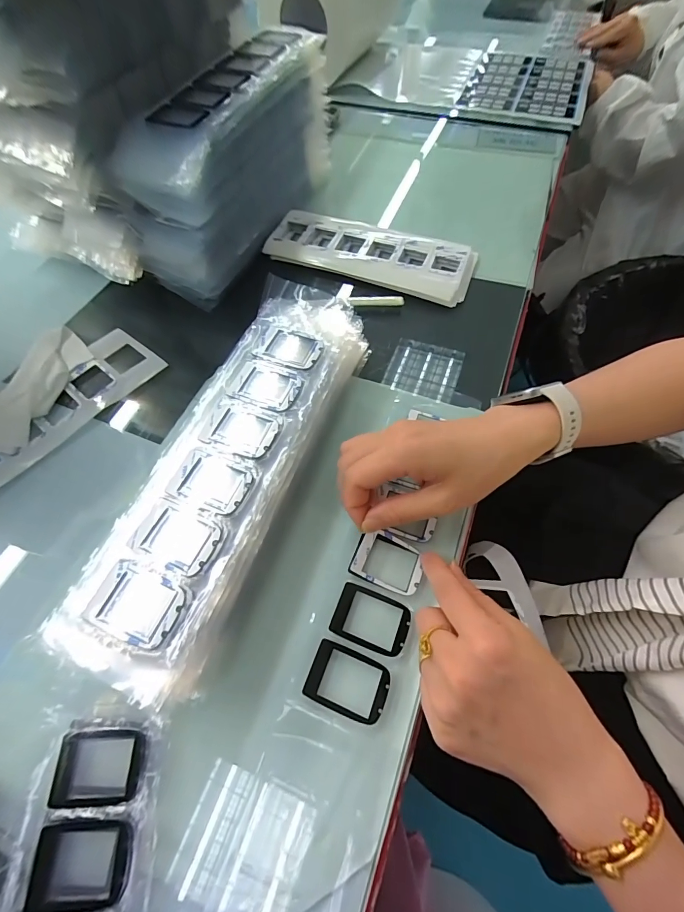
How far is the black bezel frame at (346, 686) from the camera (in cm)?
24.5
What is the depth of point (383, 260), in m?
0.439
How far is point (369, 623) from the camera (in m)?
0.261
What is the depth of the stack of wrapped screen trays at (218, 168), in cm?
43.2
